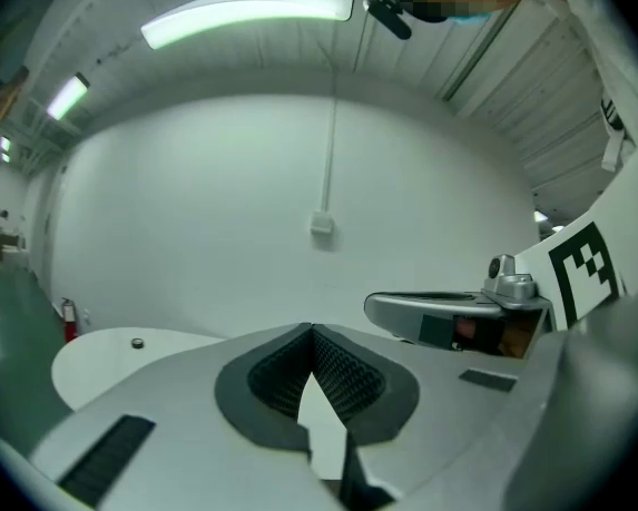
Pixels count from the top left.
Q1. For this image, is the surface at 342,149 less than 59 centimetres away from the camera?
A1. no

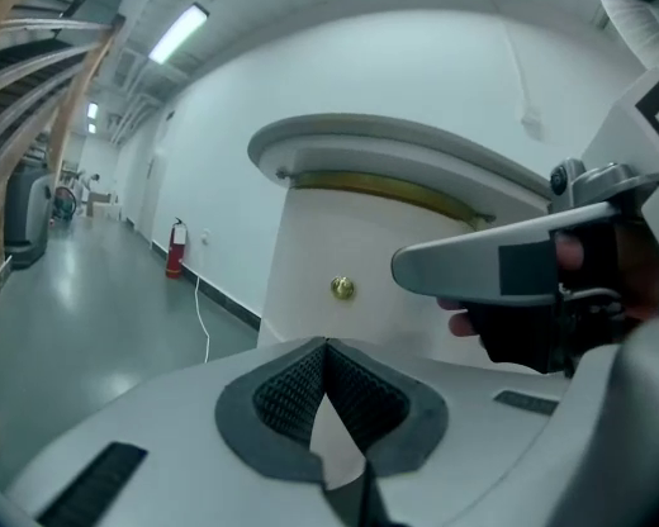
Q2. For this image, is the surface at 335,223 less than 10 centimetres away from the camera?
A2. no

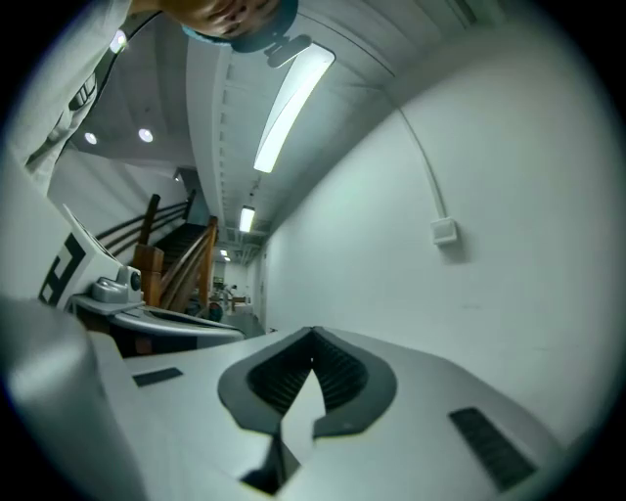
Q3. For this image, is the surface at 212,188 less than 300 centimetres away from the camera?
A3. yes

